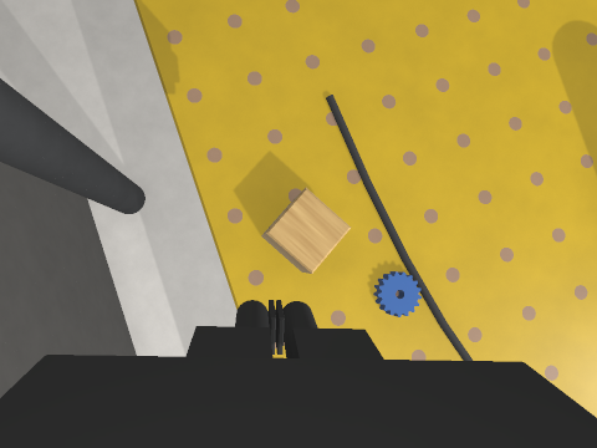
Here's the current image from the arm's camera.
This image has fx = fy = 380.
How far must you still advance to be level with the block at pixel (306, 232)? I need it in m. Roughly 0.11 meters.
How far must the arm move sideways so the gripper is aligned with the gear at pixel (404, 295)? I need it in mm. 108 millimeters to the right.
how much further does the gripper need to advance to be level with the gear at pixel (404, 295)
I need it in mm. Roughly 131 millimeters.
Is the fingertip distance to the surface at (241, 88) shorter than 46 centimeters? Yes.
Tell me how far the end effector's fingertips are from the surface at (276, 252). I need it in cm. Roughly 14 centimeters.
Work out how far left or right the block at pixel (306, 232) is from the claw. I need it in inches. 1 inch to the right.
